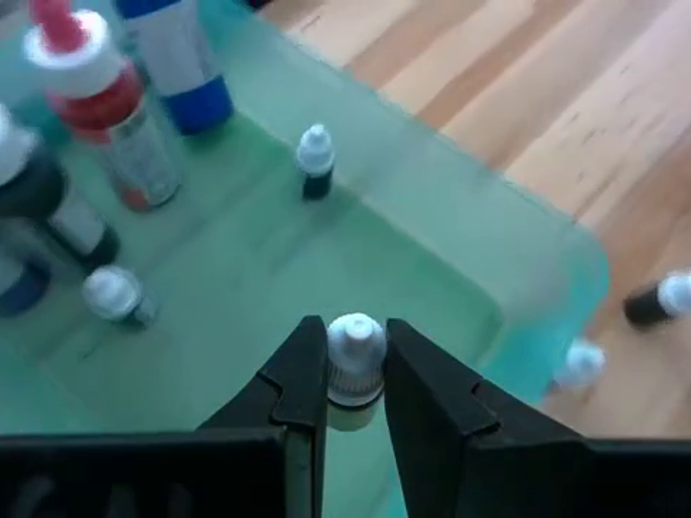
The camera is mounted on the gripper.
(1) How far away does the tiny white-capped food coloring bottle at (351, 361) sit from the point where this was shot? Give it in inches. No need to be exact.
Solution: about 4 inches
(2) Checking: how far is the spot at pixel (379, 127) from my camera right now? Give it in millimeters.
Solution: about 273 millimeters
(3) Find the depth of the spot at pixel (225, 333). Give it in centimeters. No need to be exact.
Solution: about 22 centimeters
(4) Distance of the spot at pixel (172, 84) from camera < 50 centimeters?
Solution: yes
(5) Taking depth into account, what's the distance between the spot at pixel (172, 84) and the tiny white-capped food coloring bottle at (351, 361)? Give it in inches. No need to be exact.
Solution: about 7 inches
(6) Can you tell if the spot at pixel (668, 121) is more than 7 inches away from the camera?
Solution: yes
